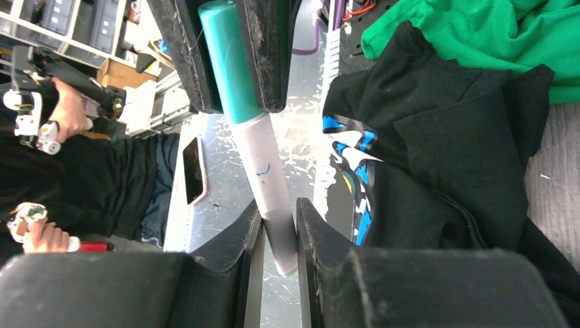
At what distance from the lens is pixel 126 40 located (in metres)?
3.310

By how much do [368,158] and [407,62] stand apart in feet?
0.314

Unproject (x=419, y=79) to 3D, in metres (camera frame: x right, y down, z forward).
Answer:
(0.118, -0.078, 0.260)

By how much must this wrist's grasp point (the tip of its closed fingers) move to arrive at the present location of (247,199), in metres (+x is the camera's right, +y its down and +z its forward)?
(-0.065, 0.037, 0.368)

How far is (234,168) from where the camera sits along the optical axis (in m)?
0.563

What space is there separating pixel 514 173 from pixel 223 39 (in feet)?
0.776

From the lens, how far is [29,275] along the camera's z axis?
3.3cm

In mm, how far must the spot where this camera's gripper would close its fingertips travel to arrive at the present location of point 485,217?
176

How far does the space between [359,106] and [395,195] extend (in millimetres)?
106

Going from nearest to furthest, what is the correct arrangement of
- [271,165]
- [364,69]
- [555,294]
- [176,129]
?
[271,165] < [555,294] < [364,69] < [176,129]

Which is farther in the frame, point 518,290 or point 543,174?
point 543,174

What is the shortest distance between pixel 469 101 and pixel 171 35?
221mm

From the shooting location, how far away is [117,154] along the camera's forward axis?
2.930 feet

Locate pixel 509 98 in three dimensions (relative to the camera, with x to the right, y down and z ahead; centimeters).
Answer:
(17.1, -5.3, 22.4)

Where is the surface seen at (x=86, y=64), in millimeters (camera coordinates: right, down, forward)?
(-2180, -1123, 3195)

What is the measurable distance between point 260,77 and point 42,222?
2.675 ft

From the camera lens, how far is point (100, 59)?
10.431 feet

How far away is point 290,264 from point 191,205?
0.547 metres

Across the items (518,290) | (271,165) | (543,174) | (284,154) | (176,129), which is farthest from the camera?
(176,129)

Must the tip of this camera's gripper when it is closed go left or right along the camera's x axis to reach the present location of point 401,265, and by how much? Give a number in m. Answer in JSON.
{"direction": "right", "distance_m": 0.016}

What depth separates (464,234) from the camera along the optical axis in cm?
22.1

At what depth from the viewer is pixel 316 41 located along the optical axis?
45.4 cm

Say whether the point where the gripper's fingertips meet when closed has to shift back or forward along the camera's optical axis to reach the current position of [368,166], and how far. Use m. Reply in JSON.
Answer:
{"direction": "forward", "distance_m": 0.127}

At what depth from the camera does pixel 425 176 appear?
26.4 cm

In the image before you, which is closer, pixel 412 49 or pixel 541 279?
pixel 541 279

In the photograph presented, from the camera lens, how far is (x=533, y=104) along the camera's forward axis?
0.717 ft
